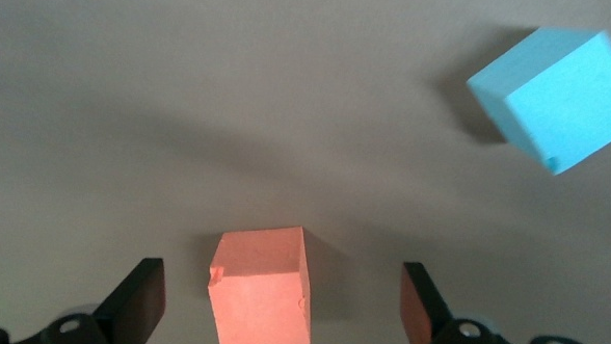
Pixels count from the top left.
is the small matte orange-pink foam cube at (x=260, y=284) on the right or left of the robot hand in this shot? left
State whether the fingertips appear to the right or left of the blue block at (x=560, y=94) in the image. left
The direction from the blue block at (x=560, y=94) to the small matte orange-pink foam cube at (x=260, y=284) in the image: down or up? down
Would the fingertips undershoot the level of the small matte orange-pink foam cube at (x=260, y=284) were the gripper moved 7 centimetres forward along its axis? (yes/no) yes
